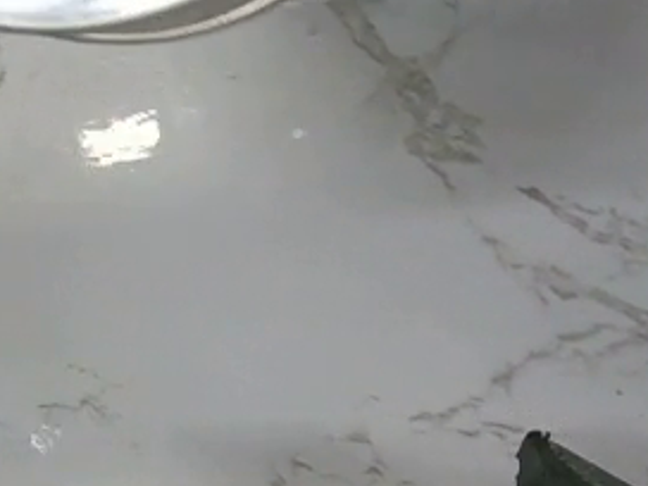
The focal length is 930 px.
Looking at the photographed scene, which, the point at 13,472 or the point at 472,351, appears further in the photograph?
the point at 13,472

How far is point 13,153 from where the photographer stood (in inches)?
8.05

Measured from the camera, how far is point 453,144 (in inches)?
7.03

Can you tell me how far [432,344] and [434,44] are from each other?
0.058 m

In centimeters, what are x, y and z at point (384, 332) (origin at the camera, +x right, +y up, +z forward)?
(1.2, -1.9, 19.3)

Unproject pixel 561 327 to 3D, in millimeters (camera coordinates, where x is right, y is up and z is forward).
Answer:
(46, -17, 183)

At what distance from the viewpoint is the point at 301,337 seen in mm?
198

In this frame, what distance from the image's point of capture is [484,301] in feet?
0.607

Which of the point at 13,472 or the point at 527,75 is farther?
the point at 13,472

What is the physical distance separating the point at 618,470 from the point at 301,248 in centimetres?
7.8

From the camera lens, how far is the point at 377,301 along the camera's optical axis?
0.626ft

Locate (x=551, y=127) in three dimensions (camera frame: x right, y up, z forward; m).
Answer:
(0.041, 0.020, 0.173)

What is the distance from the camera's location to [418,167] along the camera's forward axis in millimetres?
181

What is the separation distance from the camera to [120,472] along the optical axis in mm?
221

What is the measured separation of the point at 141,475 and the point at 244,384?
39mm

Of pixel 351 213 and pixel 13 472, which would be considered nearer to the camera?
pixel 351 213

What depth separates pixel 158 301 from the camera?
20.5cm

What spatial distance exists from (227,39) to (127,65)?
2.3cm

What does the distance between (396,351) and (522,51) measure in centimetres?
6.3

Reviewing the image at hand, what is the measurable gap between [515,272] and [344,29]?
0.056m

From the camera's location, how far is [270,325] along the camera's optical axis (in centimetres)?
19.9
